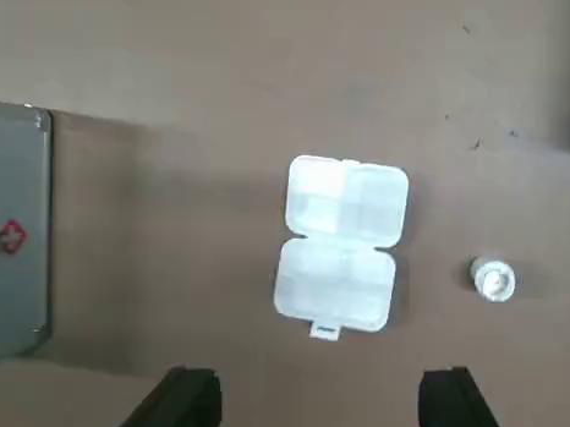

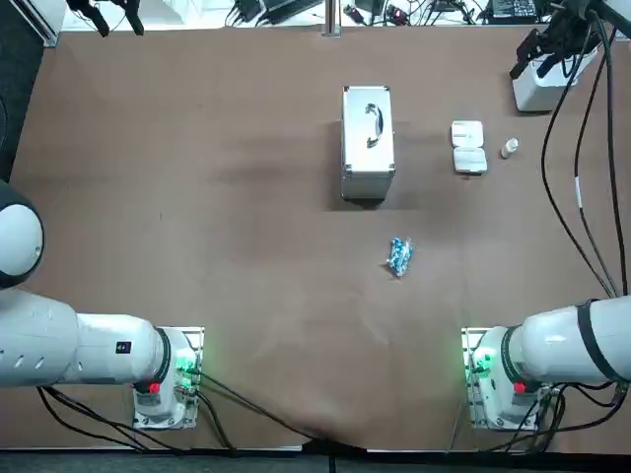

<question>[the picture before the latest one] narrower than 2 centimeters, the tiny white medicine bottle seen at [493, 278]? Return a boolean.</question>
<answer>false</answer>
